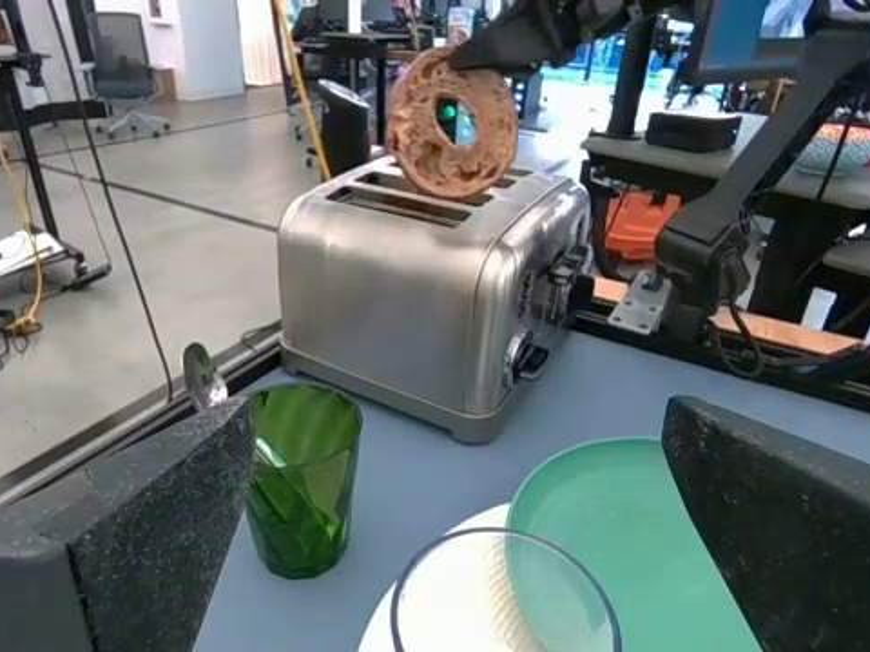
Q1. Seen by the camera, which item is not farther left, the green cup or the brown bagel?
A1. the brown bagel

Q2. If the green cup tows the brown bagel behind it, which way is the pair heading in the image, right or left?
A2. left

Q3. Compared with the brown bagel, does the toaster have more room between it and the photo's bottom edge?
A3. no

